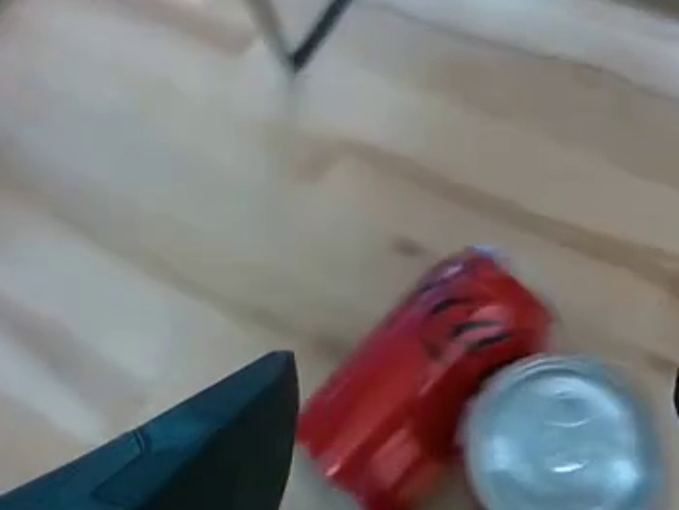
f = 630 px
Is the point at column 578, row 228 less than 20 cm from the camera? no
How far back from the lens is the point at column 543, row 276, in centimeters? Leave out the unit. 31.8
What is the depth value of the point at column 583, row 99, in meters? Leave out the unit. 0.349
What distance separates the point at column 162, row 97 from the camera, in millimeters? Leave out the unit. 434
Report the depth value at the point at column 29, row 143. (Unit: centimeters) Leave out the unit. 44.9
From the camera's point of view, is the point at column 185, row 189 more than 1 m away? no
